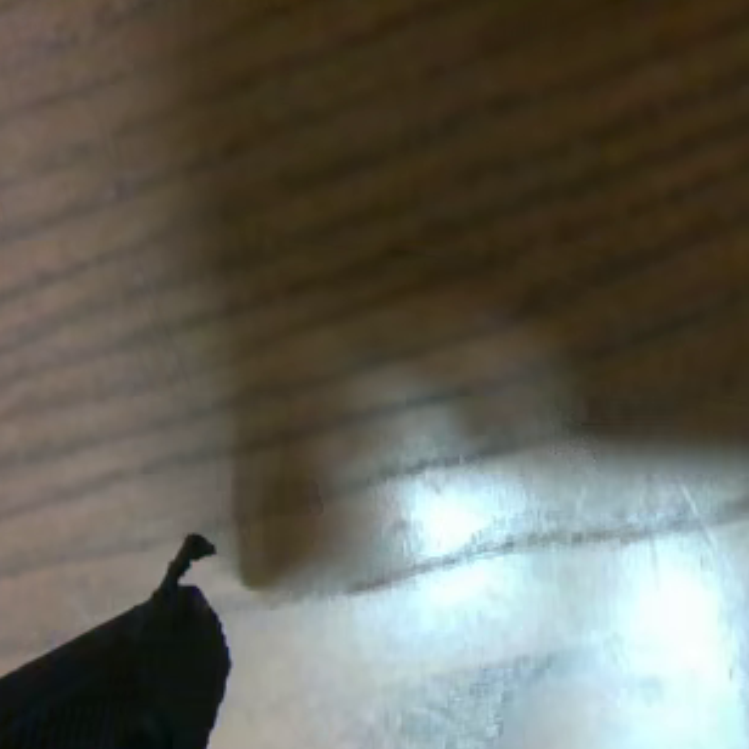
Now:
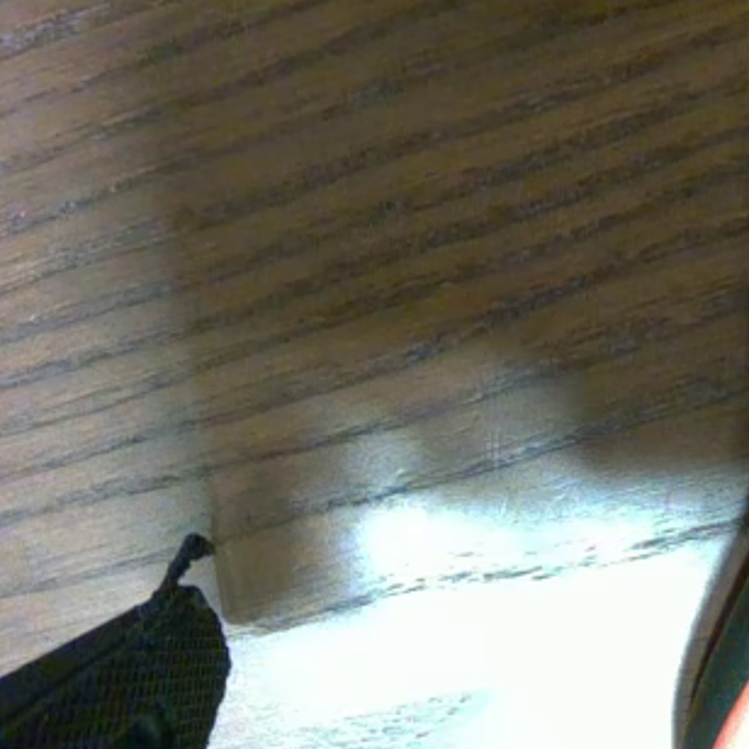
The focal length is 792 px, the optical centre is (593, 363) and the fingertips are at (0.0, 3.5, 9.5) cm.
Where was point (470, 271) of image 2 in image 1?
[553, 235]
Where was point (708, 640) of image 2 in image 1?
out of view
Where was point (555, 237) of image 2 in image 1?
[647, 197]
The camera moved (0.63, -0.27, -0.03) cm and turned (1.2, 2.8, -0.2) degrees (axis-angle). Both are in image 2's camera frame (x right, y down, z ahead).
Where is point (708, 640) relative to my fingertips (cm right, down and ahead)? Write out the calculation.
In image 1: out of view, so can't triangulate
Depth: about 10.5 cm
Right of the camera = (x - centre x) * depth / focal length = (708 - 593) * 10.5 / 792 = 1.5 cm
Down from the camera = (y - centre y) * depth / focal length = (640 - 363) * 10.5 / 792 = 3.7 cm
From the fingertips = (right, down, depth) - fingertips = (1.5, 3.7, 10.5) - (0.0, 3.5, 9.5) = (1.5, 0.2, 1.0) cm
Between the fingers? maybe
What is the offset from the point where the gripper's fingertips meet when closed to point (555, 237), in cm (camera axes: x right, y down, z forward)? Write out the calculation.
In image 1: (647, 197)
Lens distortion: small
With the camera's turn undone = (647, 197) rotated by (-1.2, -2.8, 0.2) degrees = (609, 215)
Disparity in x = 609 - 555 = 54 px
Pixels from centre = 609 - 593 = 16 px
Depth = (focal length * move right - pixels from centre * move ahead) / disparity = (792 * 0.63 - 16 * (-0.03)) / 54 = (498.96 - (-0.48)) / 54 = 499.44 / 54 = 9.2 cm
Right of the camera = (x - centre x) * depth / focal length = (555 - 593) * 9.2 / 792 = -0.4 cm
Down from the camera = (y - centre y) * depth / focal length = (237 - 363) * 9.2 / 792 = -1.5 cm
From the fingertips = (right, down, depth) - fingertips = (-0.4, -1.5, 9.2) - (0.0, 3.5, 9.5) = (-0.4, -5.0, -0.3) cm
Between the fingers? no
